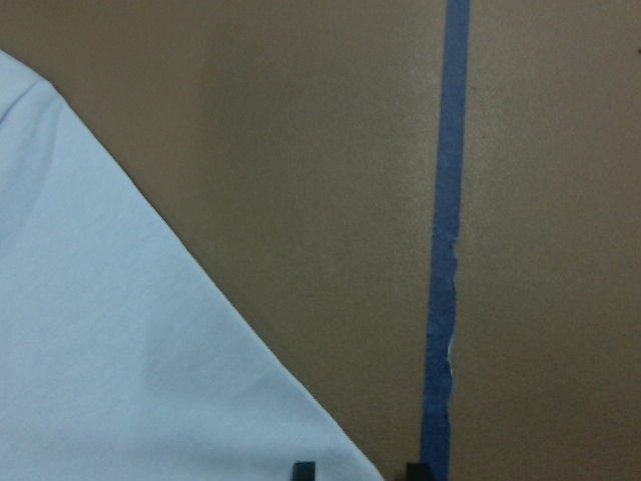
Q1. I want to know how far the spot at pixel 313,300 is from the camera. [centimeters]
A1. 17.9 cm

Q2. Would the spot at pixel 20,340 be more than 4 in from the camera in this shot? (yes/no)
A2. Yes

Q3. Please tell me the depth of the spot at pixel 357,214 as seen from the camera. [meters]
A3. 0.187 m

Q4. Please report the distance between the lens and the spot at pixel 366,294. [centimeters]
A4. 17.8 cm

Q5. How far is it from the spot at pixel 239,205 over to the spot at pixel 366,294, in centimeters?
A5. 6.3 cm

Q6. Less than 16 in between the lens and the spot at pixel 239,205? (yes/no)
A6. Yes

